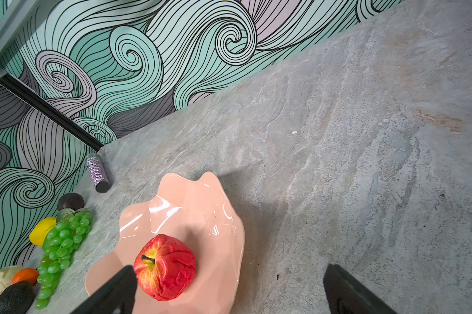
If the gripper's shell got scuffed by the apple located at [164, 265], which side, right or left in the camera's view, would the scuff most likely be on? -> left
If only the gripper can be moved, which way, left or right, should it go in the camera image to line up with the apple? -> left
